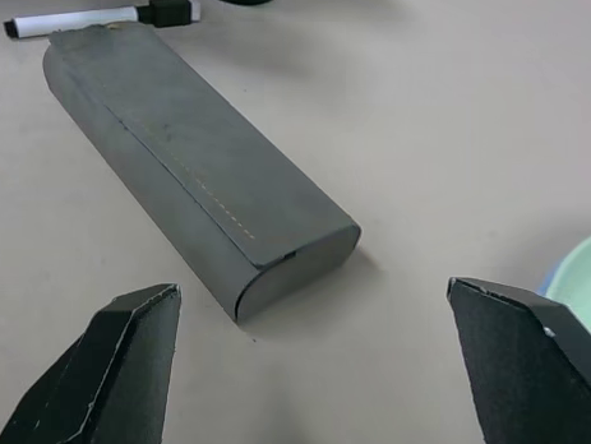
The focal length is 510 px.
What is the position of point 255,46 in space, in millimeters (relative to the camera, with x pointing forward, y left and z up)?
(280, 22, 96)

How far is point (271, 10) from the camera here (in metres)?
0.310

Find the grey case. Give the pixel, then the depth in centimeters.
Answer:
[194,151], 17.3 centimeters

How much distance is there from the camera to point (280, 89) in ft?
0.844

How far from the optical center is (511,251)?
220 mm

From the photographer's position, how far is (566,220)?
24.4cm

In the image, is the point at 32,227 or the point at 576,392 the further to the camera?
the point at 32,227

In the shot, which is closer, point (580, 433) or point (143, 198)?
point (580, 433)

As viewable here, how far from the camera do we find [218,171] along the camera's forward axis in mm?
169

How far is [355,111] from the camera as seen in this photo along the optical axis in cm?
26.1

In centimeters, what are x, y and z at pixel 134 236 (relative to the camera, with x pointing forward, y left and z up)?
(18.2, 5.9, -0.5)

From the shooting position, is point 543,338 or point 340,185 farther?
point 340,185

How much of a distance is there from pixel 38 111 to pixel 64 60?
0.033 metres

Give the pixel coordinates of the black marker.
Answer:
(97,19)

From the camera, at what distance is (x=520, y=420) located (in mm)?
77

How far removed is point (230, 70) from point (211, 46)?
0.077ft

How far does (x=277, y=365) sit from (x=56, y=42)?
15.1cm

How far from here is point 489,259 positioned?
214 mm

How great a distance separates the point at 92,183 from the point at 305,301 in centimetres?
9.6
